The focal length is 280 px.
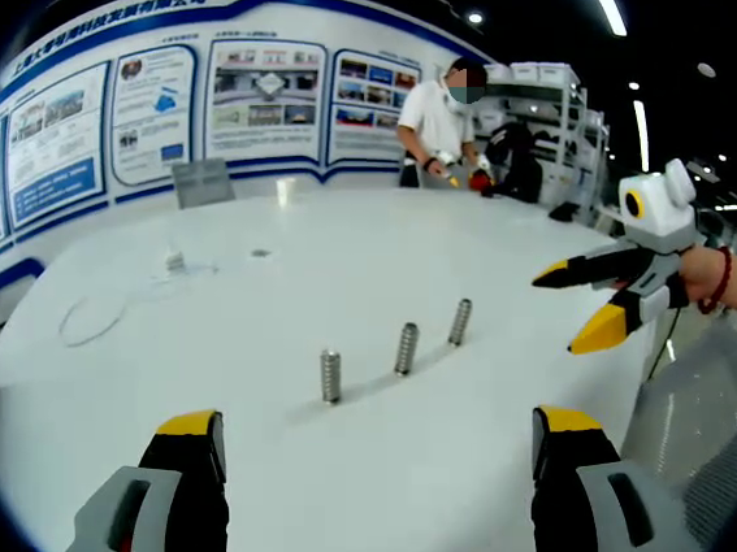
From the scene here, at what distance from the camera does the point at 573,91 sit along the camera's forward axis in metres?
1.41

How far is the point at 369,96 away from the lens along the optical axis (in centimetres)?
212.3

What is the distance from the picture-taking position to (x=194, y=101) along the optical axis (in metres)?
1.40

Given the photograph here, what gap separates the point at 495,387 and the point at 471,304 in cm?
9.3

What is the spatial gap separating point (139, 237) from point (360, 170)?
7.087 feet

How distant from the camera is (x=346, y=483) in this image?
0.510 feet

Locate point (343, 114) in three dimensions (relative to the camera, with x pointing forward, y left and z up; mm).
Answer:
(2099, 219, 1401)

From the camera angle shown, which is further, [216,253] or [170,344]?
[216,253]

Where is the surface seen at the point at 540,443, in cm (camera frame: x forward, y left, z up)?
(6.8, -5.9, -5.7)

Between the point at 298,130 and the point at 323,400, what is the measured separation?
2.24 meters

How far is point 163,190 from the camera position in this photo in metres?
1.58

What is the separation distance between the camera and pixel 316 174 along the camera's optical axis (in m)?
2.25

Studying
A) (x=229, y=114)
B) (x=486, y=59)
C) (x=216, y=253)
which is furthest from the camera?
(x=486, y=59)

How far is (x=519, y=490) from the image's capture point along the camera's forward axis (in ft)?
0.46

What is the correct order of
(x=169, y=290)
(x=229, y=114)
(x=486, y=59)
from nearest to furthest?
(x=169, y=290), (x=229, y=114), (x=486, y=59)

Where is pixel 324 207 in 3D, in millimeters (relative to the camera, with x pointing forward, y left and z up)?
(864, 143, 223)

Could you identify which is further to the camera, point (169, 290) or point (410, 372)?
point (169, 290)

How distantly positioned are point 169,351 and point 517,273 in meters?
0.60

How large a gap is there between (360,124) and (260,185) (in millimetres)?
1038

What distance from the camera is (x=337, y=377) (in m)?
0.21

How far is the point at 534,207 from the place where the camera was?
1446 mm

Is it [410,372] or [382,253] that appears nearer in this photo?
[410,372]

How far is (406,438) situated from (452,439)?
4.0cm
